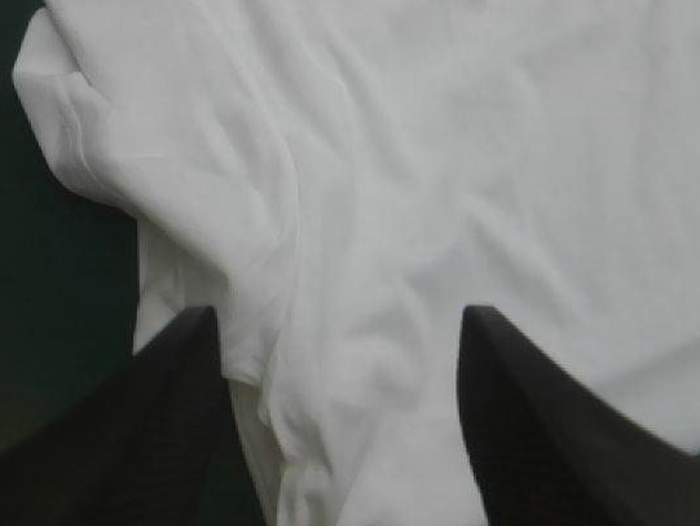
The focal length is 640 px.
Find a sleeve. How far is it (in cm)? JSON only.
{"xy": [153, 123], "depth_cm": 25.9}
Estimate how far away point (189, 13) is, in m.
0.283
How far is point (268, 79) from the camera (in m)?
0.281
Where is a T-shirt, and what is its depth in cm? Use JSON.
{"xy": [368, 121], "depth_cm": 28.7}
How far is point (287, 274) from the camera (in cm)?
24.3
